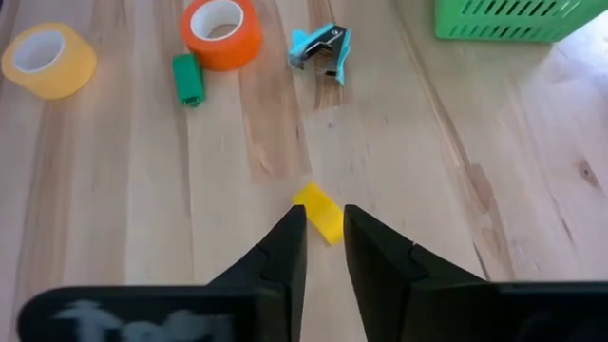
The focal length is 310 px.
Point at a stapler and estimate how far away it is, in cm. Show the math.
Pixel: (328, 41)
Opposite edges: (292, 46), (347, 56)
Size in pixels = √((347 - 292)² + (56 - 46)²) = 56 px
True size ≈ 4.0 cm
Distance from the camera = focal length × true size / size in pixels = 310 × 4.0 / 56 = 22.1 cm
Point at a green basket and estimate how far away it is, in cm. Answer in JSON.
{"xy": [507, 20], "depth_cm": 20.9}
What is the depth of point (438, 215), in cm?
19.5
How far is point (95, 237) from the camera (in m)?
0.212
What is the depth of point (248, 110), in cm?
23.6
